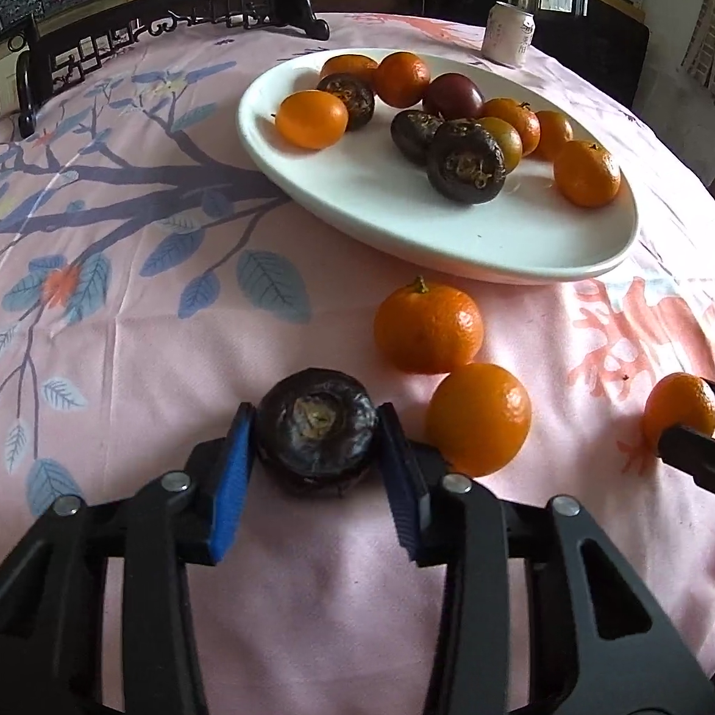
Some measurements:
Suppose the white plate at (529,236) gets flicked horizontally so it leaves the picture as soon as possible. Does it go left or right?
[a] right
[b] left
[a] right
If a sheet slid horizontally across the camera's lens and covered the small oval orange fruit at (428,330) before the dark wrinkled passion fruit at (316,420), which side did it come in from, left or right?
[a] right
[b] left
[a] right
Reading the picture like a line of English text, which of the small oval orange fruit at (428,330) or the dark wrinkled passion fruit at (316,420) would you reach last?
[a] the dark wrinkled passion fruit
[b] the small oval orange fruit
[b] the small oval orange fruit
